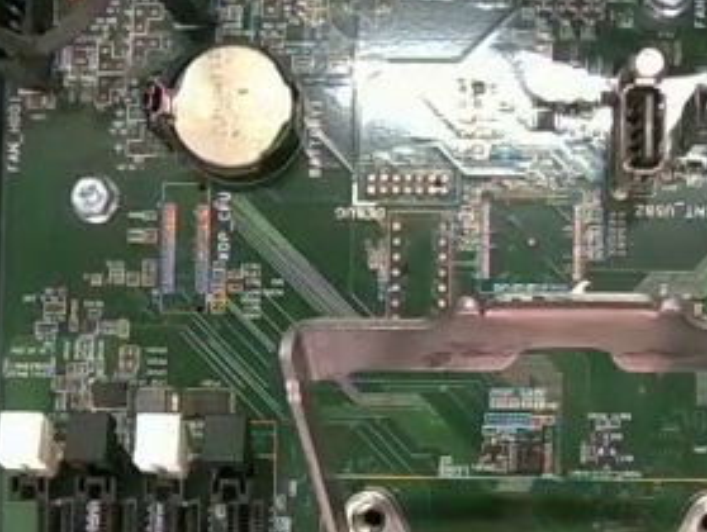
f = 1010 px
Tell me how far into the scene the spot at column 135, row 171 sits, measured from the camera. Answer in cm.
17.7 cm
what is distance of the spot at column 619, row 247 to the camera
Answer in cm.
16.3 cm
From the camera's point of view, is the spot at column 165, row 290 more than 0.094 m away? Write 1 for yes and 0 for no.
1
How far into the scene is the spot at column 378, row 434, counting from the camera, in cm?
16.3 cm
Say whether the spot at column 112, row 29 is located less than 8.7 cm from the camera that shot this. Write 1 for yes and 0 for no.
0
